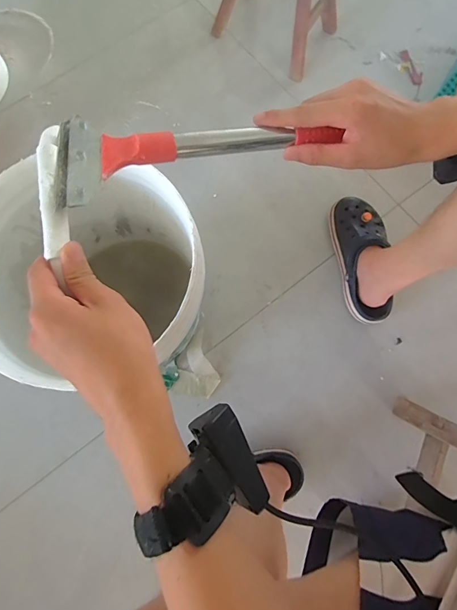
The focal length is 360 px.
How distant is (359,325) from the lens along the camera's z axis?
0.801 metres

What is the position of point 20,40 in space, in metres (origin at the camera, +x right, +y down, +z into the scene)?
(-0.574, -0.727, 0.916)

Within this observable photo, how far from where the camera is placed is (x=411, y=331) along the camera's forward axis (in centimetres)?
80.5

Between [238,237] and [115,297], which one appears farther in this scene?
[238,237]

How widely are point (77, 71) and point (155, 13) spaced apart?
30.8 centimetres

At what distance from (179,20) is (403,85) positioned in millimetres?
638

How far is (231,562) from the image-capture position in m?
0.224

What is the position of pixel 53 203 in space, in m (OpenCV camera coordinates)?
(-0.134, -0.079, 0.267)

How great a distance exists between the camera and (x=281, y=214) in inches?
33.78

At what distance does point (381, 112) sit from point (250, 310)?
53.1cm

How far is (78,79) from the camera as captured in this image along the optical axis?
88.5cm

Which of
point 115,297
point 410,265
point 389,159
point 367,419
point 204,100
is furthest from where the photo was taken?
point 204,100

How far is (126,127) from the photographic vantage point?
86.1cm

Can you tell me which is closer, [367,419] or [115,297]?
[115,297]

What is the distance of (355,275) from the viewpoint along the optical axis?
0.758m

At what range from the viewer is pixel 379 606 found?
315mm

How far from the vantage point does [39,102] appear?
88.3 cm

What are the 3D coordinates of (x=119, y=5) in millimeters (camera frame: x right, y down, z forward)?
(-318, -872, 972)

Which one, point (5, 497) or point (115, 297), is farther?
point (5, 497)

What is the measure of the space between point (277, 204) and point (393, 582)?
0.709m

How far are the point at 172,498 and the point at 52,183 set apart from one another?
23.6cm

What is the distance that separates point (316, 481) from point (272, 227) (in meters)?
0.533

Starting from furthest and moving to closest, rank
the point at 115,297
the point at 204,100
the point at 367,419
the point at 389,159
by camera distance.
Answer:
1. the point at 204,100
2. the point at 367,419
3. the point at 389,159
4. the point at 115,297
